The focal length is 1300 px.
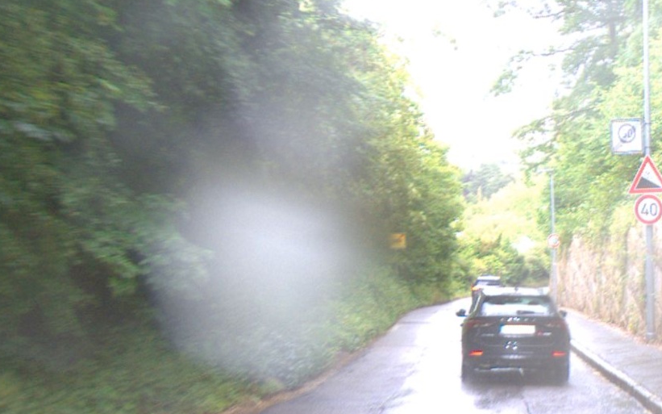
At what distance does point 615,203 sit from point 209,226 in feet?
67.3

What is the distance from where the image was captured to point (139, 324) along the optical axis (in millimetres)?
16416

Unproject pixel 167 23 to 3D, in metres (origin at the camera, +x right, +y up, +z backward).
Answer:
(-1.62, 1.74, -13.38)

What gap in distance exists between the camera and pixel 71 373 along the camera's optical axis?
13001mm

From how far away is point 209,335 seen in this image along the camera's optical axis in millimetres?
18181

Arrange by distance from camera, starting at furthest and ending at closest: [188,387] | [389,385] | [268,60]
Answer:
[389,385] > [268,60] > [188,387]

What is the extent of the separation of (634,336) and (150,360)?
16.0m

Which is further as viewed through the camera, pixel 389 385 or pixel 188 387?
pixel 389 385

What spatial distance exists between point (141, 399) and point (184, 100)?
11.8ft

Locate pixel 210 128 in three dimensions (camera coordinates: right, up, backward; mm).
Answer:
(-1389, 860, -15321)

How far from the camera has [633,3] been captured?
165 ft

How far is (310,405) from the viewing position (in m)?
16.3

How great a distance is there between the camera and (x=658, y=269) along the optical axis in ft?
90.7

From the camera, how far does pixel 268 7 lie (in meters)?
17.7

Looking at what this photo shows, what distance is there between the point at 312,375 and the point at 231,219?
12.1ft

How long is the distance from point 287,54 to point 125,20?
4.40 meters

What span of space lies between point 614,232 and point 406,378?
581 inches

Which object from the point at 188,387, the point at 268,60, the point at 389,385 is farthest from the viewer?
the point at 389,385

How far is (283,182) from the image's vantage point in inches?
873

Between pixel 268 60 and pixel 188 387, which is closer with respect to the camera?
pixel 188 387

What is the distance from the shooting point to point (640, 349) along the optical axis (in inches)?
928

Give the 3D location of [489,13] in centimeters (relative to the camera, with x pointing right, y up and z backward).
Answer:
(798, 932, -6577)
